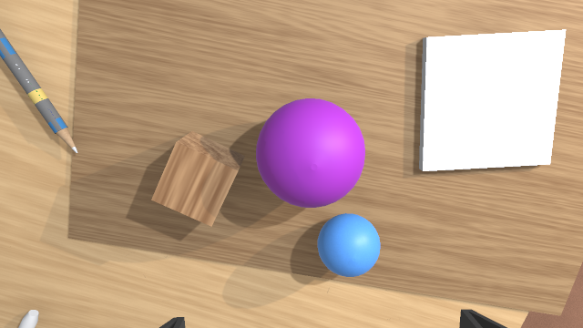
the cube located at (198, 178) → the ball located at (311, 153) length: 7.4 cm
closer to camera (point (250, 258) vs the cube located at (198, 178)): The cube located at (198, 178)
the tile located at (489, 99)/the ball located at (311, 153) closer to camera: The ball
